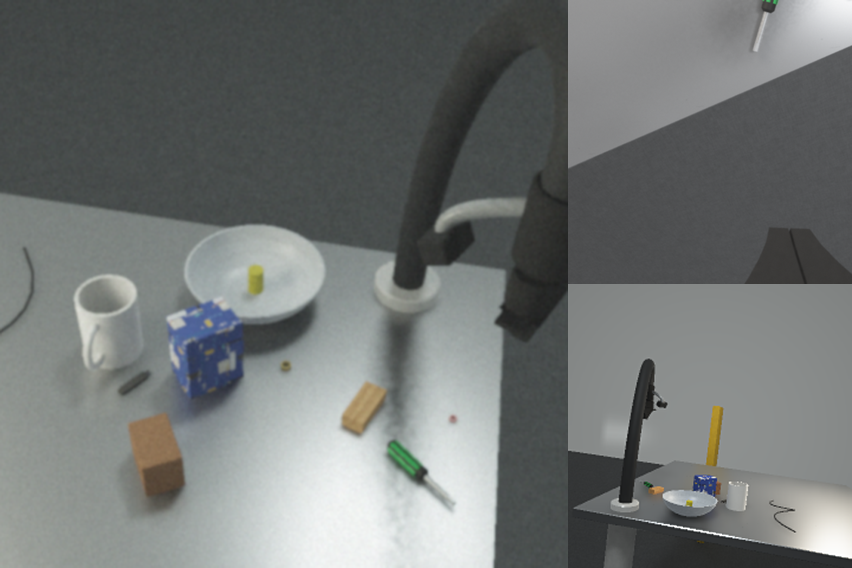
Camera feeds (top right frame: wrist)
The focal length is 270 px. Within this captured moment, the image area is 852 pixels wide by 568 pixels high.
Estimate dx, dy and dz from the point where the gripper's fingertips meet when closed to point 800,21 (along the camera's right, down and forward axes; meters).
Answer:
(0.082, -0.174, 0.224)

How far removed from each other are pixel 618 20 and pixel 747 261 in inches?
60.15

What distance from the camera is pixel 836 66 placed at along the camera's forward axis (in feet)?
3.36

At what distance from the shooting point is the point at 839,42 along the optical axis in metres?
0.32

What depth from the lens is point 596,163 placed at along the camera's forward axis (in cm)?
132.2

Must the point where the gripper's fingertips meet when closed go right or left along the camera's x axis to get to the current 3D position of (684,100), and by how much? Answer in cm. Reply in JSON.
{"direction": "left", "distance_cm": 5.9}

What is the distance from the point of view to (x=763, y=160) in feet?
4.07

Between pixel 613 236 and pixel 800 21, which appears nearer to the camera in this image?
pixel 800 21

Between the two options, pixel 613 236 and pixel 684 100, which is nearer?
pixel 684 100

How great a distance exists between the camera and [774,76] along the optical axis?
34.0cm

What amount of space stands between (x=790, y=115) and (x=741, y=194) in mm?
474

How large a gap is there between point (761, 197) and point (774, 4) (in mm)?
1149

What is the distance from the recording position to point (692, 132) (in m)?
1.21

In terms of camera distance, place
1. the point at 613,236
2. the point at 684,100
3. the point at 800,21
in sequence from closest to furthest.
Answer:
the point at 800,21 < the point at 684,100 < the point at 613,236

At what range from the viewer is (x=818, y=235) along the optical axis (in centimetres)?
142.3

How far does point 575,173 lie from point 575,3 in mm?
1200

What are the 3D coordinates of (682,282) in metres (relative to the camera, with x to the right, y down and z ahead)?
(-0.176, 0.889, 1.686)

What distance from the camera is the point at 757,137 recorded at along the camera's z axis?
3.902 feet

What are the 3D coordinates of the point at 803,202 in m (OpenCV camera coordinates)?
(0.474, 0.308, 1.332)

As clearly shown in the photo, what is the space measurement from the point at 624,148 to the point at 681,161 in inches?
10.80

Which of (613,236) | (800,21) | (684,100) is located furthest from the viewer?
(613,236)

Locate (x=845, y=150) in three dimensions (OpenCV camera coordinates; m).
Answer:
(0.616, 0.036, 1.181)

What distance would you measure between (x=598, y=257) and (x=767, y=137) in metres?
1.25

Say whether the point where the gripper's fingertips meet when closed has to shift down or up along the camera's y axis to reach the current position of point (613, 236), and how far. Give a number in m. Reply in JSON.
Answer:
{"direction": "down", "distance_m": 0.508}

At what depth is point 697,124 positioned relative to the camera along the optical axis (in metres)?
1.19
